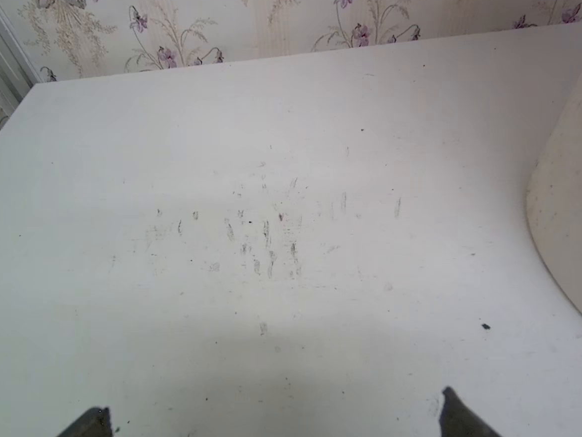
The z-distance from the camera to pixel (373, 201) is 24 cm.
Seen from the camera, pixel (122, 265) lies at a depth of 22 cm.
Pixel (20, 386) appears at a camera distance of 18 cm.
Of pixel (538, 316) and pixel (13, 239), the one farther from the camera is pixel (13, 239).
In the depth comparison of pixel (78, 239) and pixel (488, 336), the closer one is pixel (488, 336).
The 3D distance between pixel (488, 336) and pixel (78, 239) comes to 27 cm.
